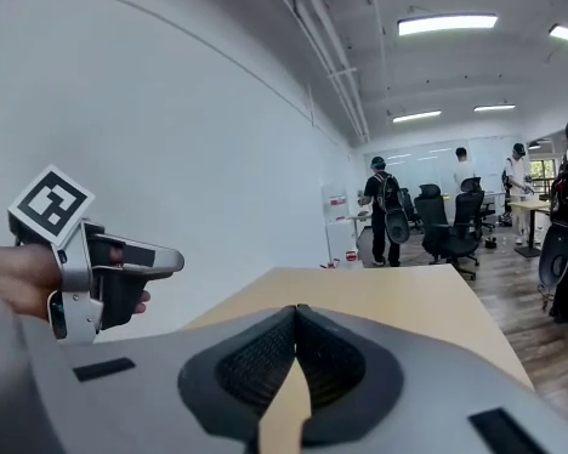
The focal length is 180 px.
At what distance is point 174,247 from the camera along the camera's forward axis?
63.5cm

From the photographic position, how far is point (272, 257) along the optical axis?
1158mm

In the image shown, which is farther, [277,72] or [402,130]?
[402,130]

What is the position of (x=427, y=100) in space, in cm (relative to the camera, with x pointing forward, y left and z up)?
(312.4, -352.7, 312.1)

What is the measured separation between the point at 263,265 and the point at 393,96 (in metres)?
5.035

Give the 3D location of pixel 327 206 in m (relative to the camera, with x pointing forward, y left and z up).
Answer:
(2.022, -0.488, 0.225)

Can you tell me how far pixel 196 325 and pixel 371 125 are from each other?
5.037m

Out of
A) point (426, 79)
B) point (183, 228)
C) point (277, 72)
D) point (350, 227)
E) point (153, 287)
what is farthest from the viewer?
point (426, 79)

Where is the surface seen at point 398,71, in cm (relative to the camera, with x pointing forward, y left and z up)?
(253.3, -227.7, 314.8)

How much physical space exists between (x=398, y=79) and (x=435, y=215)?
3.374 m

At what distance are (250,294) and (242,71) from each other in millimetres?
1345

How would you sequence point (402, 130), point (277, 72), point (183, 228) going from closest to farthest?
point (183, 228), point (277, 72), point (402, 130)

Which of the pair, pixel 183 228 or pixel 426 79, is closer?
pixel 183 228

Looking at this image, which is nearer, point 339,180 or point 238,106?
point 238,106

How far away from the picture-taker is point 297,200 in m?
1.527

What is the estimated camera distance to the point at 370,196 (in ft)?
7.450

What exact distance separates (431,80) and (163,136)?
516.8 centimetres

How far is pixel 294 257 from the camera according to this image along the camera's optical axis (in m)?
1.398

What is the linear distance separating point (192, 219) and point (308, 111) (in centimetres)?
193.2

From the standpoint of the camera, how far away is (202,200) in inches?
29.55

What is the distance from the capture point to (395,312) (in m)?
0.500

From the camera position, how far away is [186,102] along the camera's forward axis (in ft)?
2.161

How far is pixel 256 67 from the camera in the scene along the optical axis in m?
1.085
